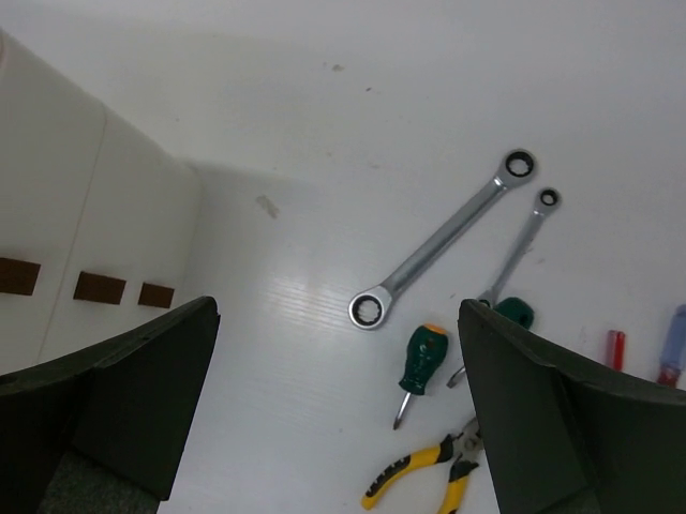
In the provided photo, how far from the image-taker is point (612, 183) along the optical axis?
38.9 cm

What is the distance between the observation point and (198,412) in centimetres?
40.4

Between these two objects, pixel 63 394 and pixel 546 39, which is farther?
pixel 546 39

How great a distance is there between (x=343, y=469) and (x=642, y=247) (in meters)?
0.336

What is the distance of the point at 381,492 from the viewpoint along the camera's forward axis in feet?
1.182

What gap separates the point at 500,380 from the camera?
0.107 m

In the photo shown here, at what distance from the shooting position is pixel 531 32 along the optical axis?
0.427 m

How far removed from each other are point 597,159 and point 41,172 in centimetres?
44.7

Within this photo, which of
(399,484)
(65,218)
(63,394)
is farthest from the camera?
(399,484)

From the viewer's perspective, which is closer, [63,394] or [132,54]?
[63,394]

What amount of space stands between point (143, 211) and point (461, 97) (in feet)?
1.052

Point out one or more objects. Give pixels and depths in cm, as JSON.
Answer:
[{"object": "thinner wrench", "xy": [521, 241], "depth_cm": 39.0}, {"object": "silver ratchet wrench", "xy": [445, 238], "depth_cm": 40.0}]

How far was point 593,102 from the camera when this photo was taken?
40.5 centimetres

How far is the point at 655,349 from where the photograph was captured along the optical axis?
1.178ft

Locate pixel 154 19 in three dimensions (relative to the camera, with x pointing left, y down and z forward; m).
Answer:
(0.237, -0.280, 0.497)

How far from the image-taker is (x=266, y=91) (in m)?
0.459

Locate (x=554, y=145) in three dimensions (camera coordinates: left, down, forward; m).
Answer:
(-0.195, -0.105, 0.403)

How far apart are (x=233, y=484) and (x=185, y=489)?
4.7cm
